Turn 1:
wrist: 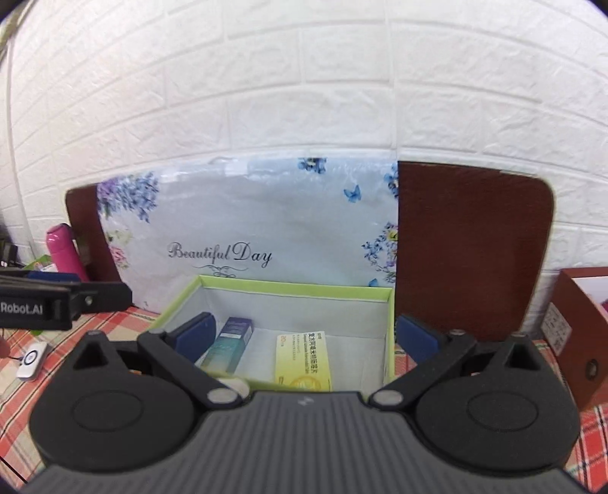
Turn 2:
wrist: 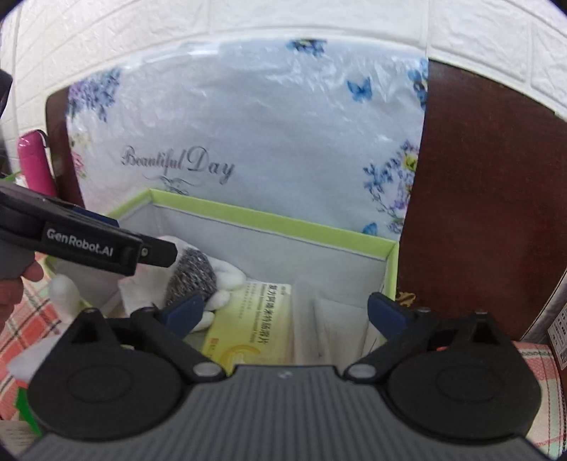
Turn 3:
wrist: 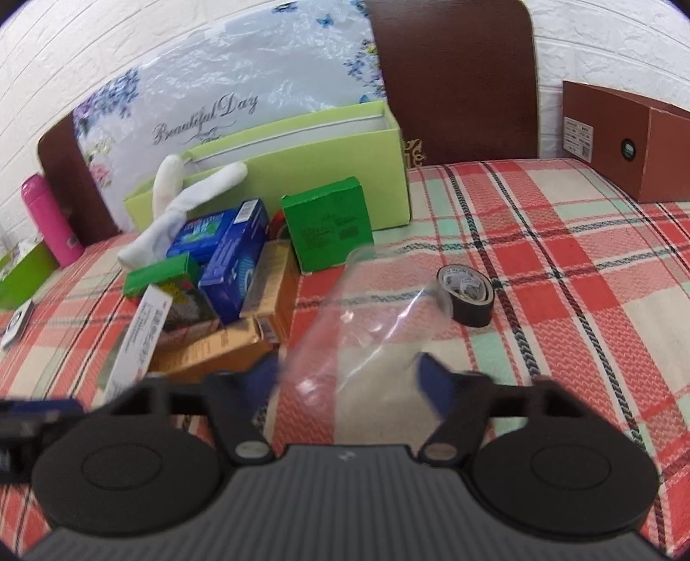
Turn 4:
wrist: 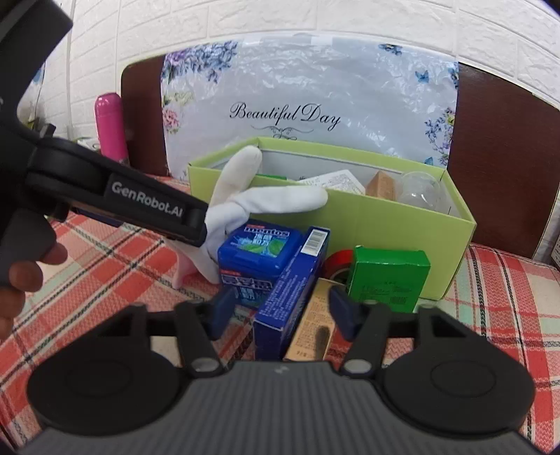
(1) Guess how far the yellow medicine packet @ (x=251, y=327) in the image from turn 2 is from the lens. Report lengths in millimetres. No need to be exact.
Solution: 213 mm
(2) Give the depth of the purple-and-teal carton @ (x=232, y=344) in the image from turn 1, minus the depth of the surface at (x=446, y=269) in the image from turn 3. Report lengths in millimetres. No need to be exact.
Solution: 152 mm
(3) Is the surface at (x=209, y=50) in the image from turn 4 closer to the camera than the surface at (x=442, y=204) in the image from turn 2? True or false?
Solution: false
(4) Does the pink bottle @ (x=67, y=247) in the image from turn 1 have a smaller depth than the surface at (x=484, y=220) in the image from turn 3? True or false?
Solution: false
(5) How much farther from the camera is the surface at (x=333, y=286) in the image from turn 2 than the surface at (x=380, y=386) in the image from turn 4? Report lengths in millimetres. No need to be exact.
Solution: 195 mm
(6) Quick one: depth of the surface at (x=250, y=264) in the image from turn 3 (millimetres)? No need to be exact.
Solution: 220 mm
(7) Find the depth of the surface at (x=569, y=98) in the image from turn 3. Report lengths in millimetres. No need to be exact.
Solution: 304 mm
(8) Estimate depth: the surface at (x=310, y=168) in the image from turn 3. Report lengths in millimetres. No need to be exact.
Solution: 241 mm
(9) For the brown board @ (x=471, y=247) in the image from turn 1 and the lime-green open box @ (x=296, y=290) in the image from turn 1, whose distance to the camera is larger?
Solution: the lime-green open box
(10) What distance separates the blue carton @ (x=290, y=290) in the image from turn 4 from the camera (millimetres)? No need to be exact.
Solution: 154 mm
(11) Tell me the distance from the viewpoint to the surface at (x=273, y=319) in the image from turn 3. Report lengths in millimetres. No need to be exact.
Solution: 190 mm
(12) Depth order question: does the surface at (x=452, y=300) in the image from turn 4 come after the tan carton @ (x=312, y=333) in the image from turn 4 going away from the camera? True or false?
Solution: true
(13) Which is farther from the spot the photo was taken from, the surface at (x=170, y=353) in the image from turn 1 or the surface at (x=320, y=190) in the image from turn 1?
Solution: the surface at (x=320, y=190) in the image from turn 1
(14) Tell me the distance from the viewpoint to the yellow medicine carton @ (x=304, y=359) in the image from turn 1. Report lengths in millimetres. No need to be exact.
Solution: 328 mm
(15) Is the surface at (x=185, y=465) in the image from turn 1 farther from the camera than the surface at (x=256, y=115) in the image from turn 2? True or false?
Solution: false
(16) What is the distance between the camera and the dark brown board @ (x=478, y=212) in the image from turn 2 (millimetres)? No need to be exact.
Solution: 173 mm
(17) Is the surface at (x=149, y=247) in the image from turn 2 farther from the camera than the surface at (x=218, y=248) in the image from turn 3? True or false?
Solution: false
